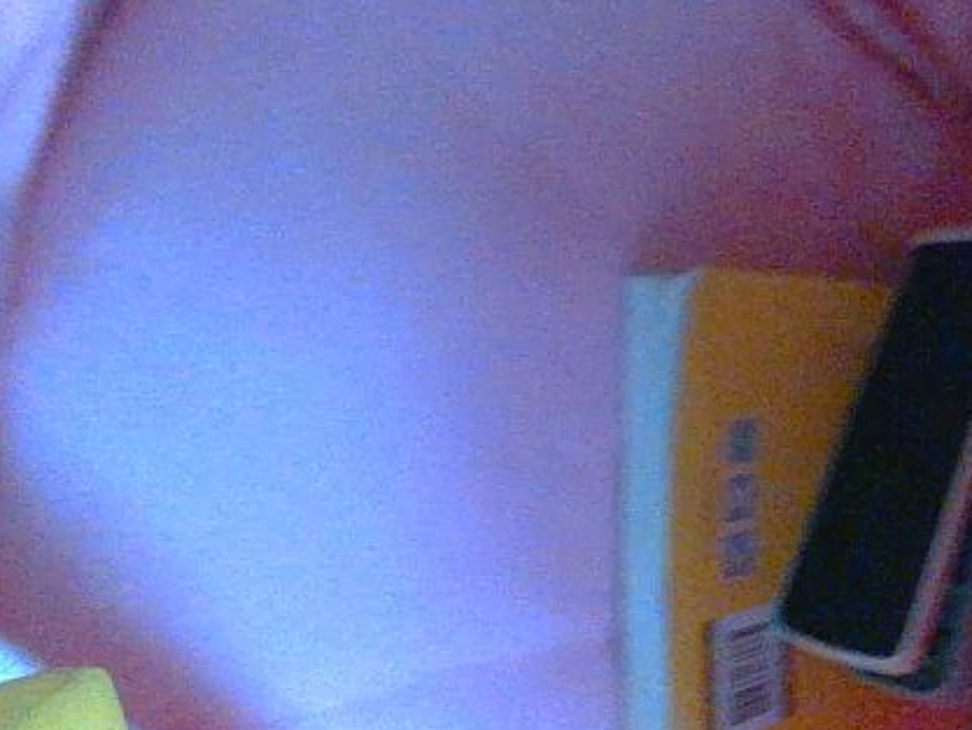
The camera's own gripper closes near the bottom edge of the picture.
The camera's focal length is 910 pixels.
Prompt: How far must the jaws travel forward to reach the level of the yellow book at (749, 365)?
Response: Looks like 16.4 centimeters.

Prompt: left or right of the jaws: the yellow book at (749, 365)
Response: The yellow book at (749, 365)? right.

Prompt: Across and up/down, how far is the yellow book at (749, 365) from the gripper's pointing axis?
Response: Move 5.8 centimeters right and 3.9 centimeters down.

